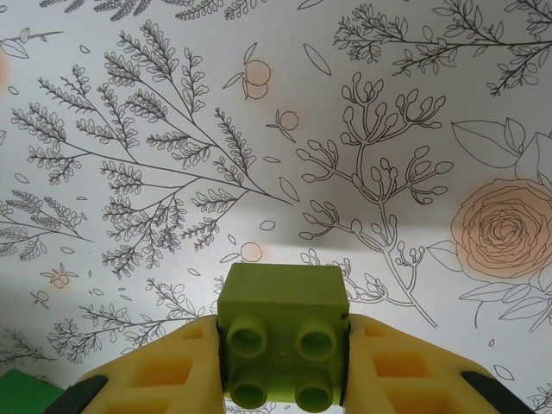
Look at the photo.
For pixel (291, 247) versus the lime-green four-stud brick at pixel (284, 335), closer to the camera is the lime-green four-stud brick at pixel (284, 335).
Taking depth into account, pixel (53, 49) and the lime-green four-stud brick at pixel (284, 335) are one hundred thirty-eight millimetres apart.
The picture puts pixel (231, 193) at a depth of one hundred thirty-five millimetres.
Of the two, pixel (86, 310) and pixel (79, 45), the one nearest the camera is pixel (79, 45).
